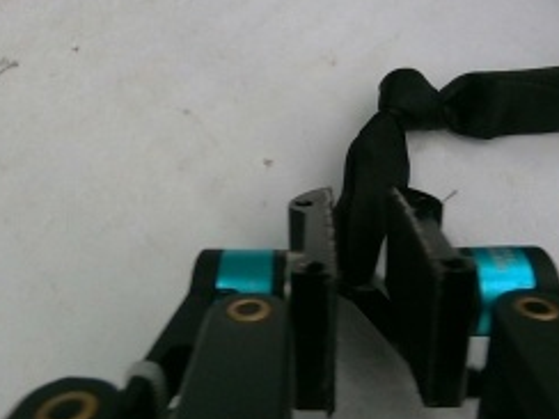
1. Camera distance of the black strap at pixel (x=367, y=182)? [m] Reply in plain English.
Around 0.100 m.
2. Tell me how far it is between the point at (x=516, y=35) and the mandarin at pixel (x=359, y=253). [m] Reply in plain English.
There isn't a mandarin in this view.
